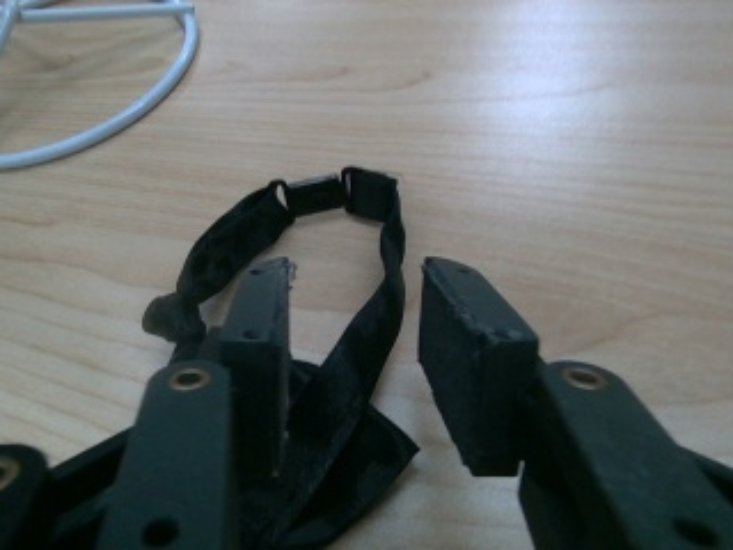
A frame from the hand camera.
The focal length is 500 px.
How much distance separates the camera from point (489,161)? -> about 172 mm
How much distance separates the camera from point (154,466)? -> about 53 mm
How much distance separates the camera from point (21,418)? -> about 128 mm
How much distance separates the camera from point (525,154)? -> about 172 mm
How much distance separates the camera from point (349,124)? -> about 185 mm
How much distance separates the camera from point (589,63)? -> about 197 mm
